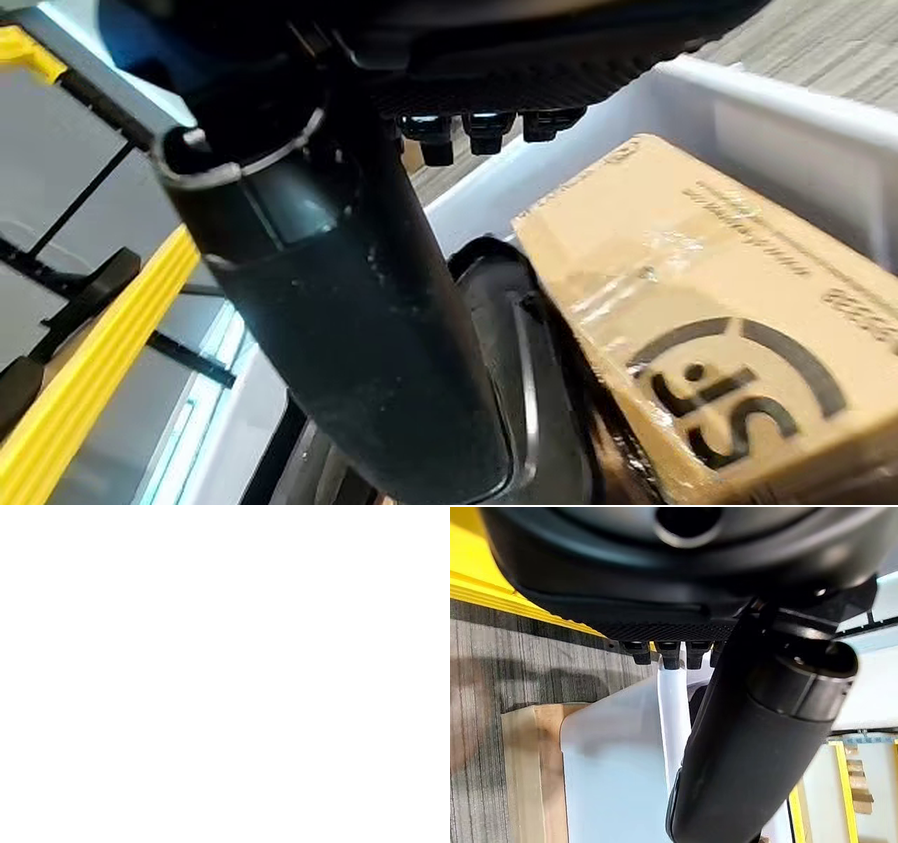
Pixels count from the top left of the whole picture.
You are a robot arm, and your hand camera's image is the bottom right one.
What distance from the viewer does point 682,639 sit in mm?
93

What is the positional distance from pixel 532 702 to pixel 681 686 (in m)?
0.463

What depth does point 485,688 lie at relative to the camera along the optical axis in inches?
17.63

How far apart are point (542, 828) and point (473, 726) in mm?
244

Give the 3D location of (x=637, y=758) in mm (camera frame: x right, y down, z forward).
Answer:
(-62, 98, 280)

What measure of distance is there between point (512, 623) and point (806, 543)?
2.105ft

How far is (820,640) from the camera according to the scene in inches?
2.61

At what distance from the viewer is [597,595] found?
5.6 centimetres

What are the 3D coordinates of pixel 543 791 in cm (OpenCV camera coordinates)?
(-27.4, 21.1, 41.6)

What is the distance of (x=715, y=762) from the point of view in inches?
3.14

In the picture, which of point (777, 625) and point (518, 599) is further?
point (518, 599)

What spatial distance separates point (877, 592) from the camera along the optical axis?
0.061 metres

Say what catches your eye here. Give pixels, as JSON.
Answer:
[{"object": "wall", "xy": [618, 774]}]

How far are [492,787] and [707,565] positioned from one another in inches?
23.67

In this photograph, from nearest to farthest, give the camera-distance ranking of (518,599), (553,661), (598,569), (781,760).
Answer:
1. (598,569)
2. (781,760)
3. (518,599)
4. (553,661)

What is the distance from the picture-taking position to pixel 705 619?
0.066 metres

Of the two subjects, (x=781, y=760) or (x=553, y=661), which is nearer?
(x=781, y=760)

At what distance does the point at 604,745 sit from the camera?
0.334 meters
